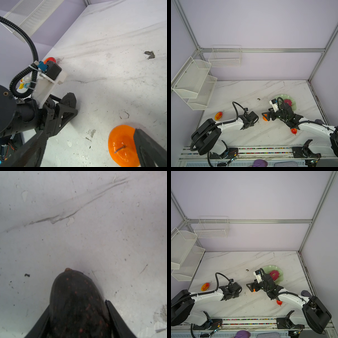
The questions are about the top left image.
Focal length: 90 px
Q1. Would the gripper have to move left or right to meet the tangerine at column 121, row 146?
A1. The lateral correction needed for the tangerine at column 121, row 146 is to the right.

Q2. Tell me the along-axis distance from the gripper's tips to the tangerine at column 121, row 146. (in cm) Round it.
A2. The approach depth from the fingertips to the tangerine at column 121, row 146 is about 3 cm.

